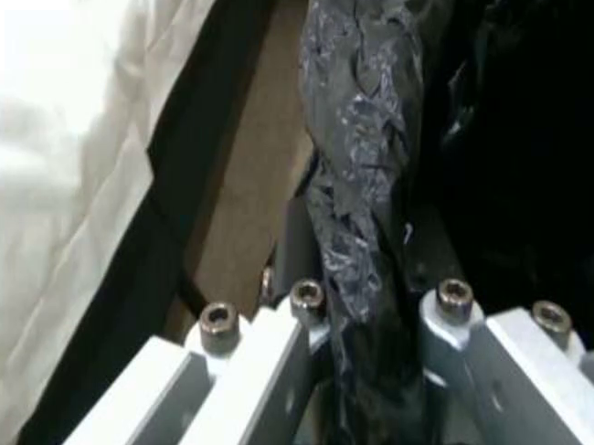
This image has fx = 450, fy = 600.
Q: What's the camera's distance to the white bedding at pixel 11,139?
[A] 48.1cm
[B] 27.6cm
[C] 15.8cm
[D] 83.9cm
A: B
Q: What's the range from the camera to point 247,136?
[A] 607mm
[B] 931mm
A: B
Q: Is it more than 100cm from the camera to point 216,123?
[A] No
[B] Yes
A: A
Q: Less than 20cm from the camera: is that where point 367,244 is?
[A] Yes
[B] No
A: A
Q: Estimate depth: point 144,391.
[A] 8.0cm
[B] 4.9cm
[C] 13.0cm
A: A
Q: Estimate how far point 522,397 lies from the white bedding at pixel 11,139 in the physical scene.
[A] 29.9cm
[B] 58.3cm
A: A
